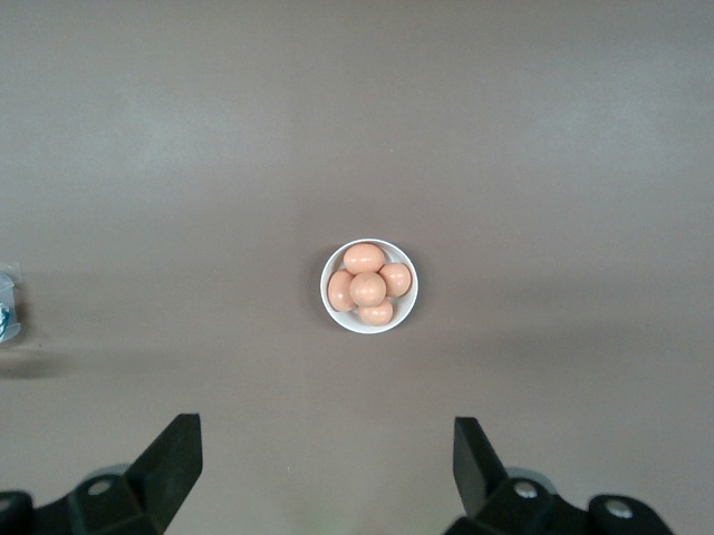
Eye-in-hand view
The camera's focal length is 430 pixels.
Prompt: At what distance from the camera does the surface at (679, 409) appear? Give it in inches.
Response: The surface at (679, 409) sits about 23.8 in away.

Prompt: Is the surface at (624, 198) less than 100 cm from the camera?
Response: yes

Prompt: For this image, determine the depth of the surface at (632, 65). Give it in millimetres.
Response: Roughly 522 mm.

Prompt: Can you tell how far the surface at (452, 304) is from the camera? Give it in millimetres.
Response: Somewhere near 579 mm.

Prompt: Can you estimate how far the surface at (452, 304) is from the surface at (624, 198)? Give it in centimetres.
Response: It comes to 25.8 cm.

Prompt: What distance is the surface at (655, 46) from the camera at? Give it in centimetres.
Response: 51.9 cm from the camera.

